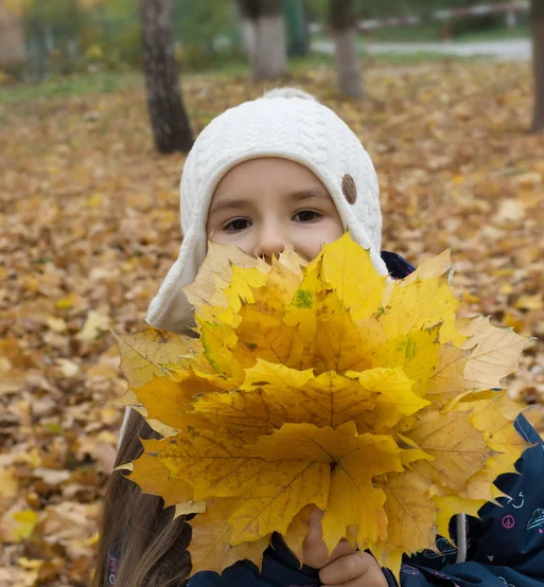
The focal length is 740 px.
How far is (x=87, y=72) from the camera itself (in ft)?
57.8

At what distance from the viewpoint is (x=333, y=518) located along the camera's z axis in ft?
2.82

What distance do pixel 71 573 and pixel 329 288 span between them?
223 cm

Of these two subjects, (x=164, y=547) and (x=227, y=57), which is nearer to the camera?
(x=164, y=547)

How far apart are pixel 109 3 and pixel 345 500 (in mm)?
21772

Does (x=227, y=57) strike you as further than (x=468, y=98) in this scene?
Yes

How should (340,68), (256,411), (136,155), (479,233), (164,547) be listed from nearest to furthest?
(256,411) < (164,547) < (479,233) < (136,155) < (340,68)

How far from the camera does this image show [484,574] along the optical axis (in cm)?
124

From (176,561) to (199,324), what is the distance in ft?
2.07

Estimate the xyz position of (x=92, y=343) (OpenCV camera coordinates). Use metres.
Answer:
(-1.04, 0.29, 4.26)

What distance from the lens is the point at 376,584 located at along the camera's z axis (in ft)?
3.54

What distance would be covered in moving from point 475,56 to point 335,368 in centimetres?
1778

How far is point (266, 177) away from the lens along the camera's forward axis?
151 centimetres

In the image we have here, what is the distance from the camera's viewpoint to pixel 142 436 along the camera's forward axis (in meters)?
1.54

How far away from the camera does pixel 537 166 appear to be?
635 cm

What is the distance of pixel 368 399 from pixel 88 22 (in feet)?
73.0

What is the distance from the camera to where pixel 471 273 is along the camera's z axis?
4434mm

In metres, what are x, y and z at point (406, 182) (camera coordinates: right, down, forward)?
(1.24, -1.02, 6.74)

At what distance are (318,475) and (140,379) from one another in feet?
0.91

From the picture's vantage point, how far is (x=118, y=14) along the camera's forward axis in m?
20.3

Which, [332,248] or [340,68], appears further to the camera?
[340,68]

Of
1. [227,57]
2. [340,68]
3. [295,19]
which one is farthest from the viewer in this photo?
[295,19]

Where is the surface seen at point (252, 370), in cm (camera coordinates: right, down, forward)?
(-2, 8, 78)
